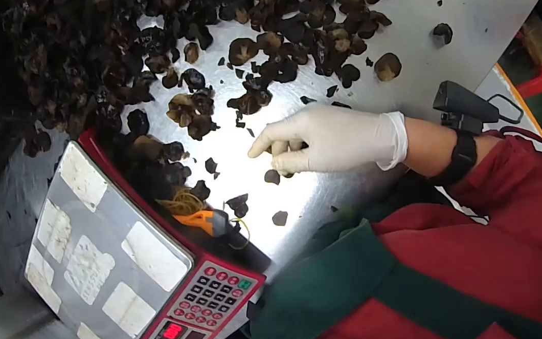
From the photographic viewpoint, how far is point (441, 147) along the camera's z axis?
26.7cm

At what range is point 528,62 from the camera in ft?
3.493

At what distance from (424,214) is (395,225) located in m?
0.039

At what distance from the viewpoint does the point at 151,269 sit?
34.3 cm

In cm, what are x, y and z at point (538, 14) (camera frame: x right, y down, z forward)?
(67.7, -36.9, 50.7)

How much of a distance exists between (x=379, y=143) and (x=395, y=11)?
0.754 feet

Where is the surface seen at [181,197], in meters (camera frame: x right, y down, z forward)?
(-0.126, 0.042, 0.430)

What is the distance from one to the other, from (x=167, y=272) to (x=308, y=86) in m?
0.292

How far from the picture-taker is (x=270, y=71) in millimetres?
388

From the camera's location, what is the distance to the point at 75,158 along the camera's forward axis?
0.343 m

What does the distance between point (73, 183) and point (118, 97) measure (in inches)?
5.71

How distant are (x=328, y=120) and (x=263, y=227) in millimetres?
207

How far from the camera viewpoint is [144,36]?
0.406 m

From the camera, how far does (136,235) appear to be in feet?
1.116

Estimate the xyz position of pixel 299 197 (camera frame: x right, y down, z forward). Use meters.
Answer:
(0.038, 0.037, 0.420)

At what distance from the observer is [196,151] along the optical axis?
0.429 metres

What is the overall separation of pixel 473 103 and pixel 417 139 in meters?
0.081

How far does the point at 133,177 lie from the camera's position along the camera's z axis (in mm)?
412
